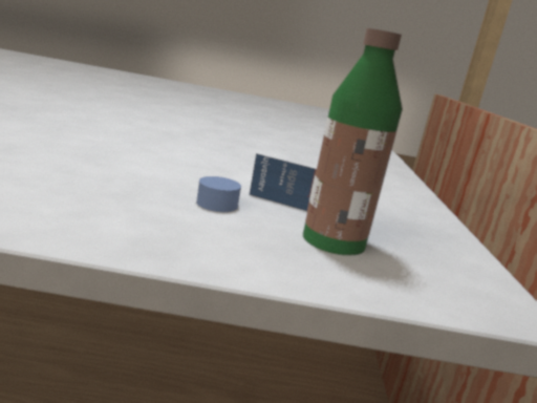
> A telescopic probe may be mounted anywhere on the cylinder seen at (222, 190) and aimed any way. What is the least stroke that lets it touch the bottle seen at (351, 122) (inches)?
3 inches.
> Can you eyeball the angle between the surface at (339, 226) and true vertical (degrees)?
0 degrees.
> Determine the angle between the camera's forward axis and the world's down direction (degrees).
71 degrees.
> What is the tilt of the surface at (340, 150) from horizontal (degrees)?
90 degrees.
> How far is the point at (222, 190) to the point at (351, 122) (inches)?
6 inches.
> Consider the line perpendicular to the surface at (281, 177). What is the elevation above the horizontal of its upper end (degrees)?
0 degrees.
